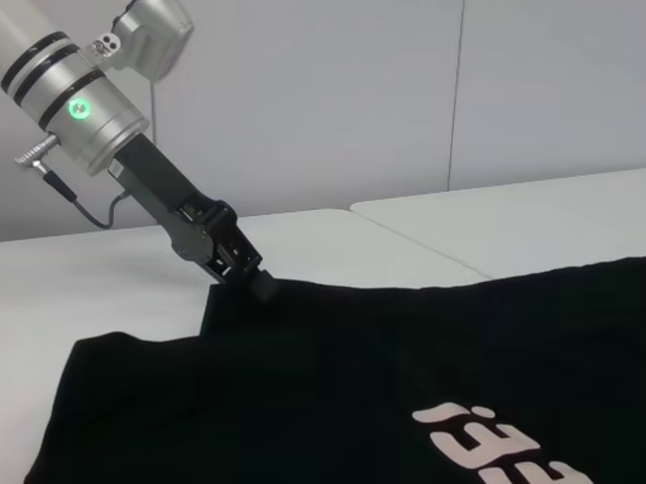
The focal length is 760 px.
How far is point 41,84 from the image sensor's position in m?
0.534

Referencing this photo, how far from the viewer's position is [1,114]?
30.28 inches

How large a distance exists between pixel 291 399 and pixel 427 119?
62.1 centimetres

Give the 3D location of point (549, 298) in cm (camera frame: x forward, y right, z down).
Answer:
(63.2, 18.6, 4.7)

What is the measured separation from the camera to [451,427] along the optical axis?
0.430m

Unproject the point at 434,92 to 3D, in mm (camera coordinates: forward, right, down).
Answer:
(988, 144, -193)

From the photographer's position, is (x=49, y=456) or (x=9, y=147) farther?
(x=9, y=147)

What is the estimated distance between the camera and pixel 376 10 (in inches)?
36.00

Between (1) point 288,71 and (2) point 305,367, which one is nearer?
(2) point 305,367

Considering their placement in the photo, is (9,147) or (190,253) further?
(9,147)

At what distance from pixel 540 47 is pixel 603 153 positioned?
21.4cm

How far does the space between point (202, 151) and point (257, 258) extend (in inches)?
12.33

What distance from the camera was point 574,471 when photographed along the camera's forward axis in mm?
395

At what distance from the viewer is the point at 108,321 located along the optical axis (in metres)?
0.569

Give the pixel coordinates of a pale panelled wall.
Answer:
[417, 47]

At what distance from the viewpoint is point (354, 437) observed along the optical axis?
41.6cm

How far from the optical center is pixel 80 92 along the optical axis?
54.0 centimetres

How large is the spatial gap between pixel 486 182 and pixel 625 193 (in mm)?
181
